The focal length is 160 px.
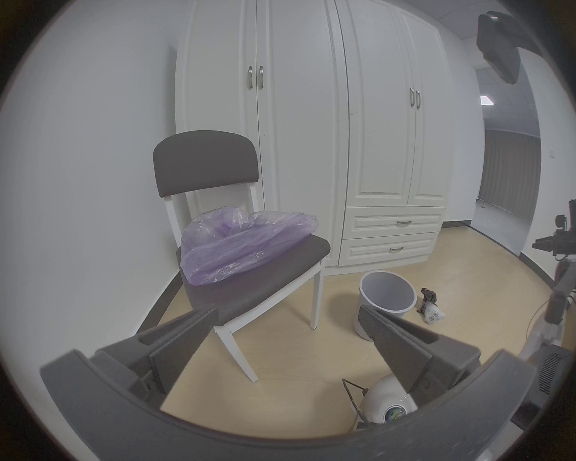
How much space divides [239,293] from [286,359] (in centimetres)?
45.4

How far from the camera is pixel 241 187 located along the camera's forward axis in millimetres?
679

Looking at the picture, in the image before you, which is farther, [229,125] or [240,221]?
[229,125]

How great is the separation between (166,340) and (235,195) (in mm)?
709

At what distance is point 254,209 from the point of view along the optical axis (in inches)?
26.29

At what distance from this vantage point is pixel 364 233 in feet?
2.67

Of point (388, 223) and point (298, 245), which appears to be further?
point (388, 223)

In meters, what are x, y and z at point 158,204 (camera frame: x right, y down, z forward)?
(-0.728, -0.148, 0.712)

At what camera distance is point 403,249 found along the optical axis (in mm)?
883

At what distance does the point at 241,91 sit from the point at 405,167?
0.87m

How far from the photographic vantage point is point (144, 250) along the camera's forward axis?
1.981ft

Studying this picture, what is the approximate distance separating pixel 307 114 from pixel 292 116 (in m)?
0.06

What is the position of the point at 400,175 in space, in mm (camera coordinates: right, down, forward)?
(598, -297, 683)

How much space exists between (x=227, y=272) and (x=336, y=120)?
2.345 feet

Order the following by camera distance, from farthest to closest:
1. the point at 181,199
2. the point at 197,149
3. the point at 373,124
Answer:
the point at 181,199 > the point at 373,124 > the point at 197,149

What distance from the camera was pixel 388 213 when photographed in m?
0.77

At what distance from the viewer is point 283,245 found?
37.5cm

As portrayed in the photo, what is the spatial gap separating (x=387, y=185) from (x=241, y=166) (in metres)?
0.72

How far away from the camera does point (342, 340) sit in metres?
0.55

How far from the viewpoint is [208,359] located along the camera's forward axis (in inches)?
18.54

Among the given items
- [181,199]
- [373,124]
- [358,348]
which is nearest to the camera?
[358,348]

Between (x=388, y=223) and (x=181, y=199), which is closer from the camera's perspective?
(x=181, y=199)

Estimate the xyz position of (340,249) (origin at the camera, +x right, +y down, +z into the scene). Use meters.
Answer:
(0.296, 0.104, 0.854)
